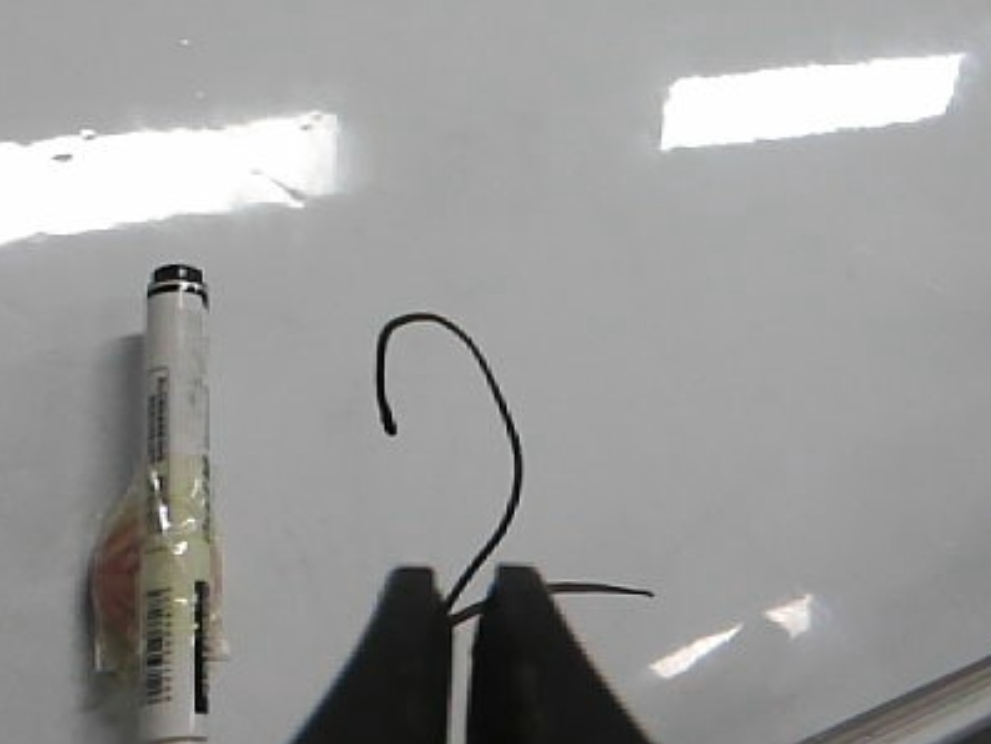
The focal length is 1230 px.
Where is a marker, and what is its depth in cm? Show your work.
Location: (175, 555)
Endpoints: (141, 570), (215, 570)
Size in pixels = 215 - 141 = 74 px
True size ~ 1.6 cm
Distance from the camera = focal length * true size / size in pixels = 1230 * 1.6 / 74 = 26.6 cm
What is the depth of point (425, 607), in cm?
10.1
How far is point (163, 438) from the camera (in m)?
0.285
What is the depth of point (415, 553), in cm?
33.4
